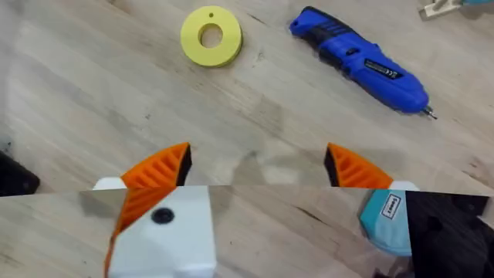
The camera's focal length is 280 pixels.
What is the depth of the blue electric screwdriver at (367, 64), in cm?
38.3
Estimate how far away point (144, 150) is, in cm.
42.4
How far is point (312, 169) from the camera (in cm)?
40.2
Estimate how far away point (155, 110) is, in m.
0.426
